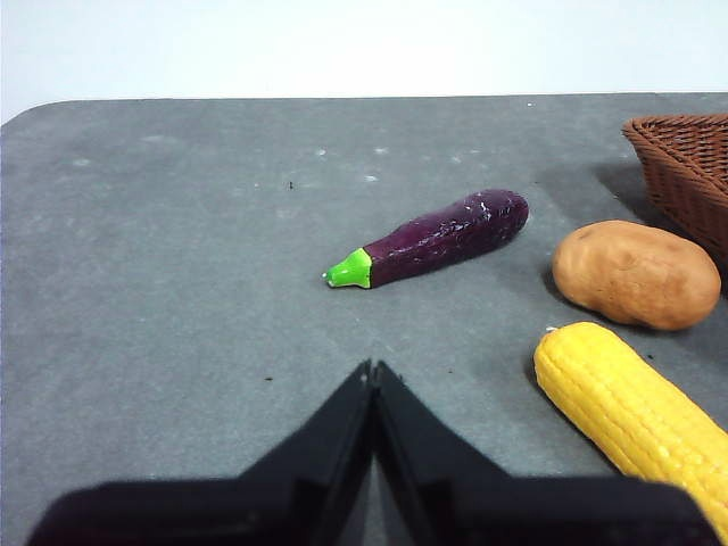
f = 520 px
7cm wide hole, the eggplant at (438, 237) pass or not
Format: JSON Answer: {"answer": true}
